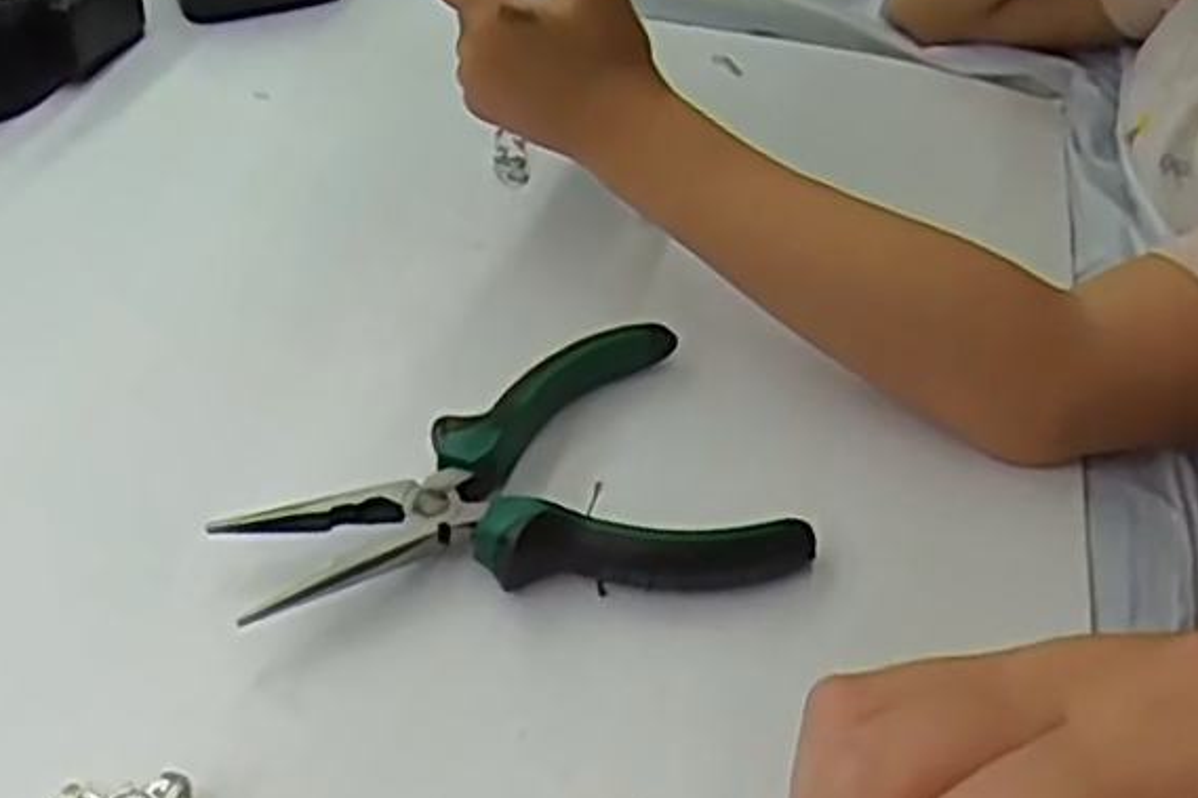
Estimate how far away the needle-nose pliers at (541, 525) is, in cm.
35.0
